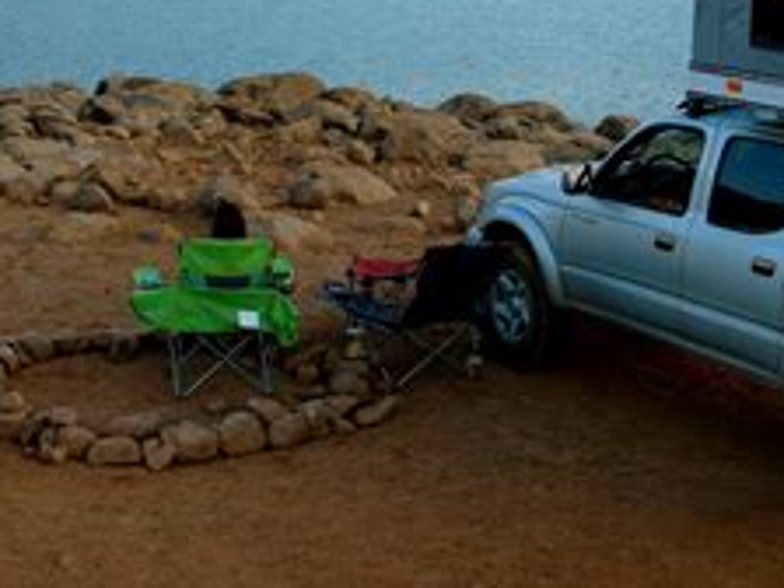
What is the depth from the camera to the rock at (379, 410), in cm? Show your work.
Opposite edges: (351, 420), (401, 396)
Actual size across the line of sight: about 30.0 cm
Apparent size = sqrt((401 - 351)^2 + (420 - 396)^2) = 55 px
Focal length: about 1660 px
Distance = focal length * actual size / apparent size = 1660 * 30.0 / 55 = 905.5 cm
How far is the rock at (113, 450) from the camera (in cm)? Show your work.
Opposite edges: (86, 452), (142, 452)
Actual size across the line of sight: about 28.2 cm
Apparent size = 142 - 86 = 56 px
Distance = focal length * actual size / apparent size = 1660 * 28.2 / 56 = 835.9 cm
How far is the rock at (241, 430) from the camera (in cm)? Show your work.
Opposite edges: (217, 433), (266, 434)
Actual size across the line of sight: about 25.3 cm
Apparent size = sqrt((266 - 217)^2 + (434 - 433)^2) = 49 px
Distance = focal length * actual size / apparent size = 1660 * 25.3 / 49 = 857.1 cm
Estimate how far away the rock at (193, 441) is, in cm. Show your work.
Opposite edges: (163, 436), (217, 436)
Actual size across the line of sight: about 27.4 cm
Apparent size = 217 - 163 = 54 px
Distance = focal length * actual size / apparent size = 1660 * 27.4 / 54 = 842.3 cm
